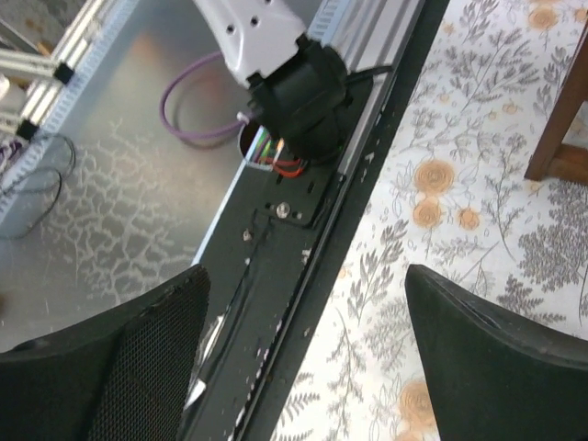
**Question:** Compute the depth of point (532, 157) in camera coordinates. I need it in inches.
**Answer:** 13.4 inches

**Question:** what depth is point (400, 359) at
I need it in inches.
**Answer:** 13.9 inches

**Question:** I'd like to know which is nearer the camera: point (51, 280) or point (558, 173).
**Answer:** point (558, 173)

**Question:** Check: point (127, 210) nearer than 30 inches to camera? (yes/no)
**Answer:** yes

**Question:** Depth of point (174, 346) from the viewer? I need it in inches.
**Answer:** 4.5 inches

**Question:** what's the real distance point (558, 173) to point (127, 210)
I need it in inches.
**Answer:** 19.2 inches

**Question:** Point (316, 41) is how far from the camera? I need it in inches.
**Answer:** 12.2 inches

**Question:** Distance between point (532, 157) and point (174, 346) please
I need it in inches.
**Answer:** 13.6 inches

